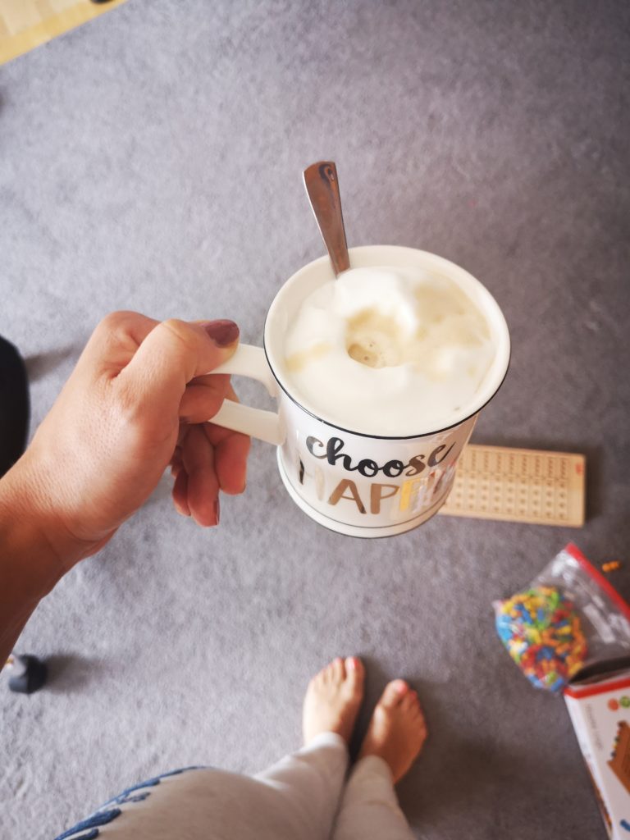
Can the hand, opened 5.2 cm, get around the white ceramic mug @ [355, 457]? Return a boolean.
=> False
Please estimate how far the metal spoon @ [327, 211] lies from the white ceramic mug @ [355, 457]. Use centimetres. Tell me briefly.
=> The estimated distance from the white ceramic mug @ [355, 457] to the metal spoon @ [327, 211] is 9.3 cm.
